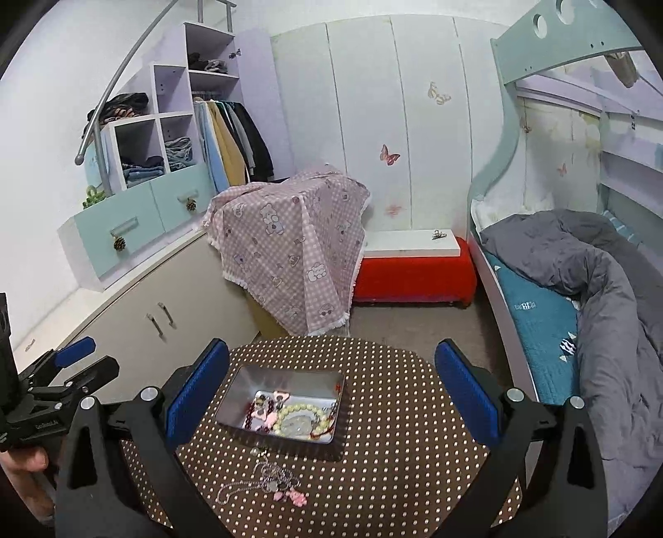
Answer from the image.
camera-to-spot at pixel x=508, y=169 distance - 119.8 cm.
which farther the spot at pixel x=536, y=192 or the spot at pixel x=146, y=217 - The spot at pixel x=536, y=192.
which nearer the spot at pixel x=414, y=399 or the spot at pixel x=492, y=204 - The spot at pixel x=414, y=399.
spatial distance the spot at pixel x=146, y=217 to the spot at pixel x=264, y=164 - 81.0 cm.
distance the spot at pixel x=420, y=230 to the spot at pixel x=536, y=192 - 86.5 cm.
